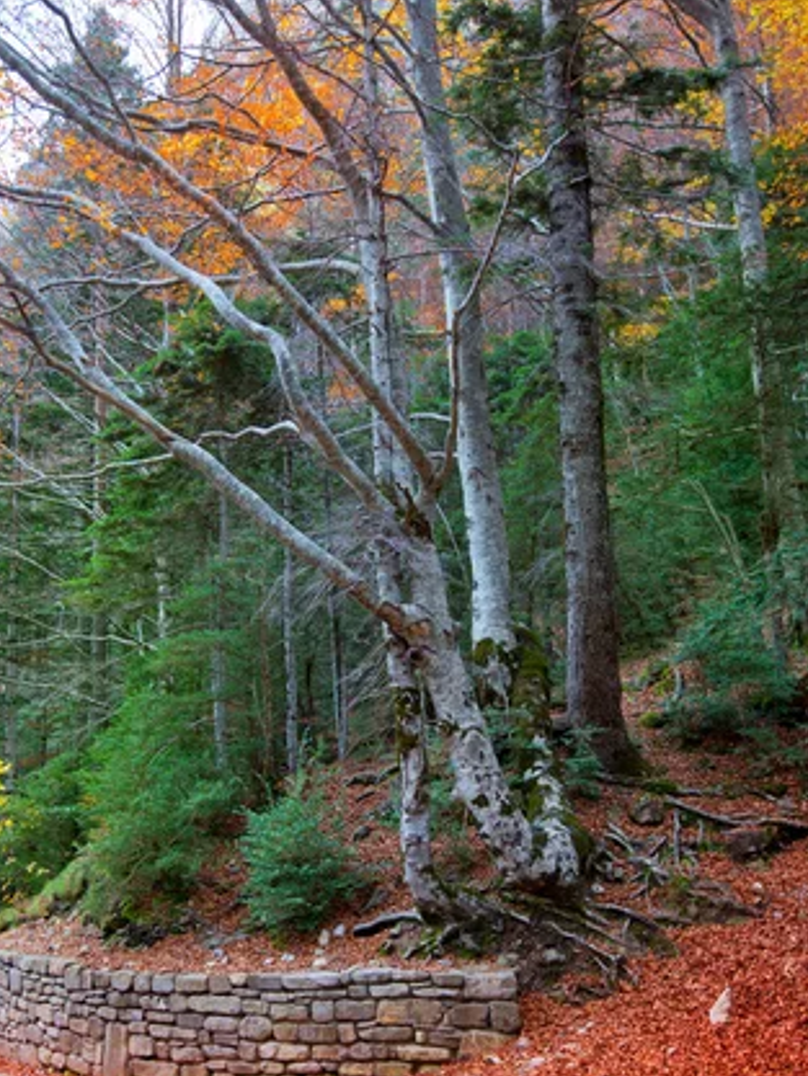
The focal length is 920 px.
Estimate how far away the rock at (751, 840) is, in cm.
580.5
